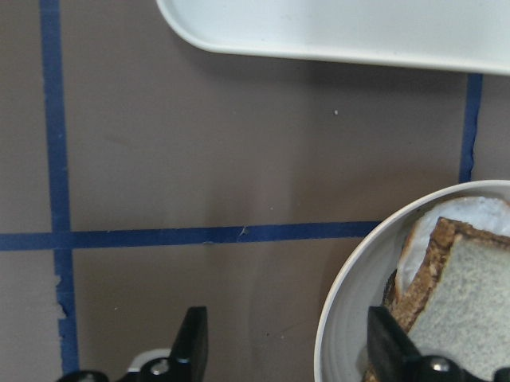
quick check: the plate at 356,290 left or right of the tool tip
right

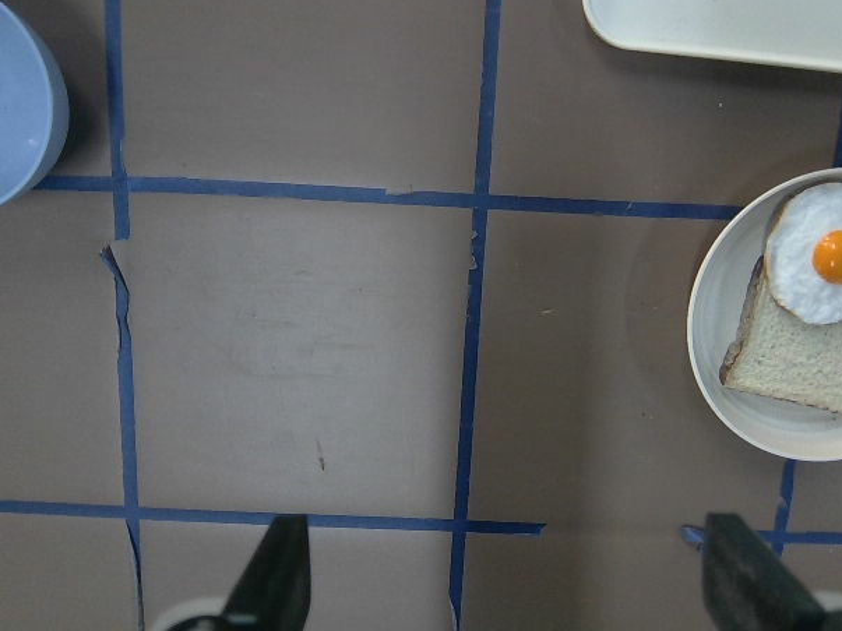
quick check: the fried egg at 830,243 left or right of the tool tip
right

